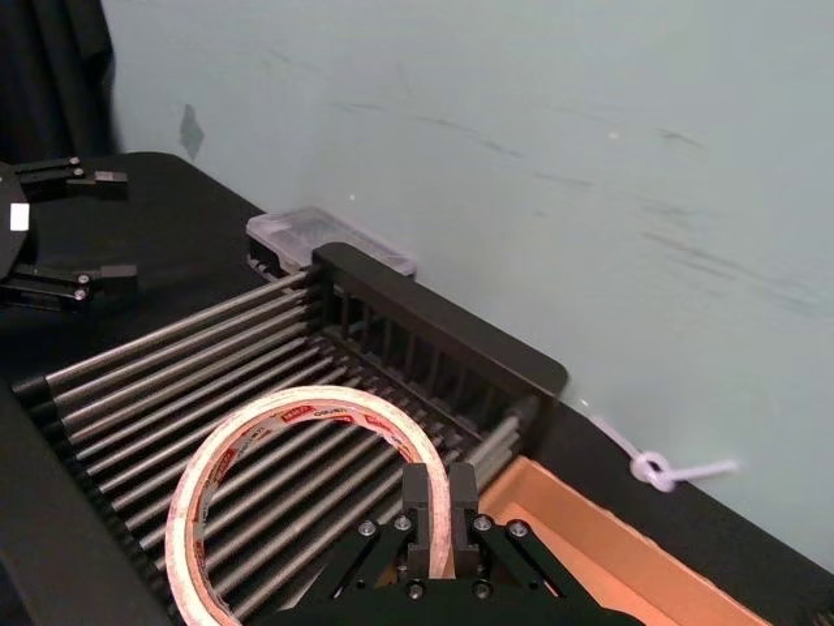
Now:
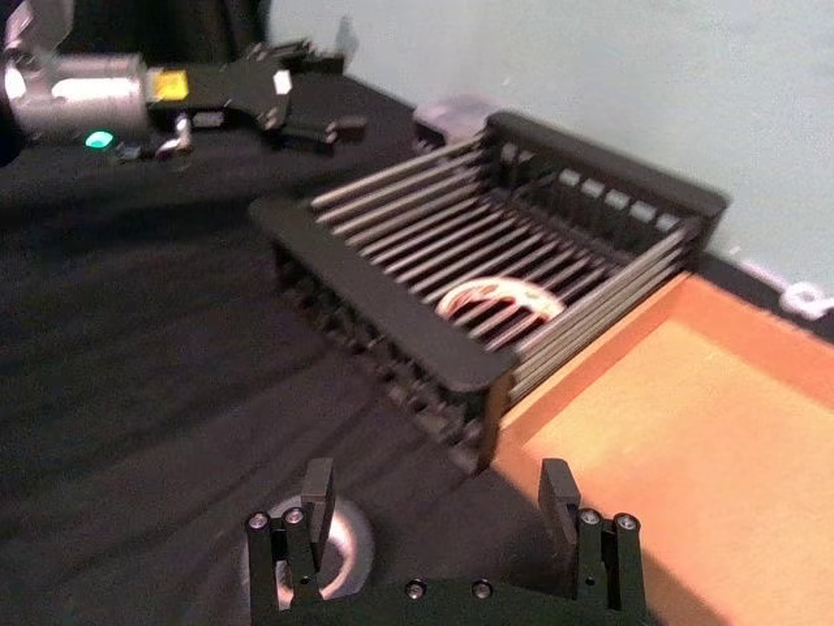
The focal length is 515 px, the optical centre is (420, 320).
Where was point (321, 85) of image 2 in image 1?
[158, 176]
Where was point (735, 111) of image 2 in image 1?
[576, 264]
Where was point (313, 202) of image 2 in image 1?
[52, 376]
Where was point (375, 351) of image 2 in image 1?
hidden
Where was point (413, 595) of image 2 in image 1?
on the gripper
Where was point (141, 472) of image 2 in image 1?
out of view
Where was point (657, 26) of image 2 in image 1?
[495, 167]
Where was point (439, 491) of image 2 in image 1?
out of view
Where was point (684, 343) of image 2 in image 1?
hidden
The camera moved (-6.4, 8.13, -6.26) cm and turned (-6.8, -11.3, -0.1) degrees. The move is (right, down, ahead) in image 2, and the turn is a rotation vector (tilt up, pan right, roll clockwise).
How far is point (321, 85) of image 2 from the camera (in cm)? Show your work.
In image 1: (158, 176)
Lens distortion: small
Corrected for the turn = (158, 176) rotated by (6.8, 11.3, 0.1) degrees = (268, 121)
Disparity in x = 268 - 321 = -53 px
Pixels from centre = 268 - 420 = -152 px
Depth = (focal length * move right - pixels from centre * move ahead) / disparity = (515 * (-6.4) - (-152) * (-6.26)) / (-53) = (-3296 - 951.52) / (-53) = -4247.52 / (-53) = 80.1 cm
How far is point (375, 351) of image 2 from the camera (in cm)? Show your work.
In image 1: hidden, so can't triangulate
Estimated depth ~ 34.2 cm
